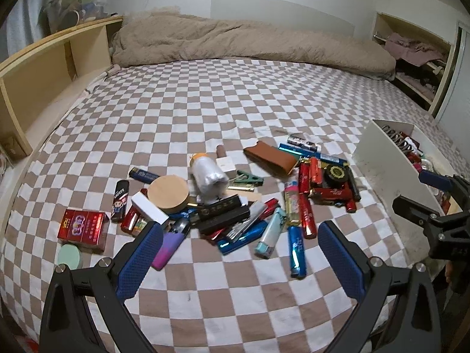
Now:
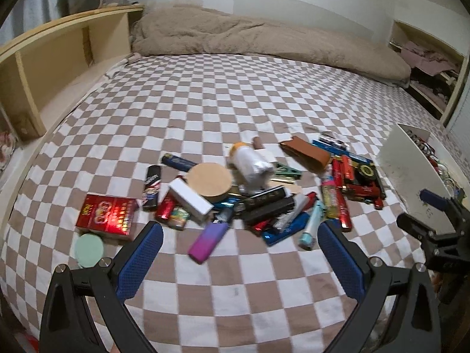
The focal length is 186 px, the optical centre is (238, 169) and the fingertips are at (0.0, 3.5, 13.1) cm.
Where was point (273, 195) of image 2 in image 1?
[227, 205]
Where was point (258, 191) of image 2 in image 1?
[213, 201]
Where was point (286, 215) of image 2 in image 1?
[241, 224]
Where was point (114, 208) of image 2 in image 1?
[86, 221]
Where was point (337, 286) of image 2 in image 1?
[296, 295]
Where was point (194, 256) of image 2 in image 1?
[153, 263]
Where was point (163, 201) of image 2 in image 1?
[128, 213]
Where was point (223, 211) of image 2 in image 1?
[179, 221]
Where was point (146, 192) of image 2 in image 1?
[114, 205]
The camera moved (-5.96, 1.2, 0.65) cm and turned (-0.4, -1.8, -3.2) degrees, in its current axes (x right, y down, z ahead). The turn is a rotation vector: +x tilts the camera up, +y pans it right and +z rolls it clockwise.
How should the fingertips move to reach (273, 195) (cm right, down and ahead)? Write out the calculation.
Same point in image 1: (227, 205)
Lens distortion: small
Corrected for the turn = (227, 205) rotated by (0.4, 1.8, 3.2) degrees = (231, 203)
Parallax in x = 231 - 273 = -42 px
Pixels from centre = 231 - 238 = -7 px
Depth = (focal length * move right - pixels from centre * move ahead) / parallax = (186 * (-5.96) - (-7) * 0.65) / (-42) = (-1108.56 - (-4.55)) / (-42) = -1104.01 / (-42) = 26.3 cm
Right of the camera = (x - centre x) * depth / focal length = (273 - 238) * 26.3 / 186 = 4.9 cm
Down from the camera = (y - centre y) * depth / focal length = (195 - 169) * 26.3 / 186 = 3.7 cm
From the fingertips = (right, down, depth) - fingertips = (4.9, 3.7, 26.3) - (0.0, 3.5, 13.1) = (4.9, 0.2, 13.2) cm
Between the fingers? no
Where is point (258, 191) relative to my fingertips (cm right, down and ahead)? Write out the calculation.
Same point in image 1: (213, 201)
Lens distortion: small
Corrected for the turn = (213, 201) rotated by (0.4, 1.8, 3.2) degrees = (217, 198)
Parallax in x = 217 - 258 = -41 px
Pixels from centre = 217 - 238 = -21 px
Depth = (focal length * move right - pixels from centre * move ahead) / parallax = (186 * (-5.96) - (-21) * 0.65) / (-41) = (-1108.56 - (-13.65)) / (-41) = -1094.91 / (-41) = 26.7 cm
Right of the camera = (x - centre x) * depth / focal length = (258 - 238) * 26.7 / 186 = 2.9 cm
Down from the camera = (y - centre y) * depth / focal length = (191 - 169) * 26.7 / 186 = 3.2 cm
From the fingertips = (right, down, depth) - fingertips = (2.9, 3.2, 26.7) - (0.0, 3.5, 13.1) = (2.9, -0.3, 13.6) cm
Between the fingers? no
